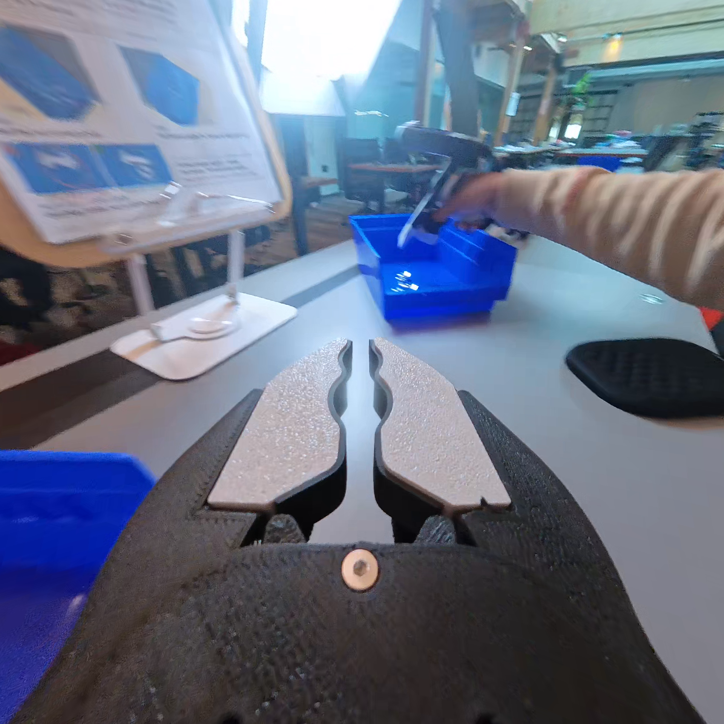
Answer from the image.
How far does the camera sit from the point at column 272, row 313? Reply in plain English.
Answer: The estimated depth of the point at column 272, row 313 from the camera is 0.504 meters.
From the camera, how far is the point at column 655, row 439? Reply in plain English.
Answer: The distance from the camera to the point at column 655, row 439 is 0.294 meters.
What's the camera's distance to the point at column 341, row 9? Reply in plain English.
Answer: Seen from the camera, the point at column 341, row 9 lies at a depth of 0.477 meters.
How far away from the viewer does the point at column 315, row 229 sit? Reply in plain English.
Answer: The depth at the point at column 315, row 229 is 4.096 meters.
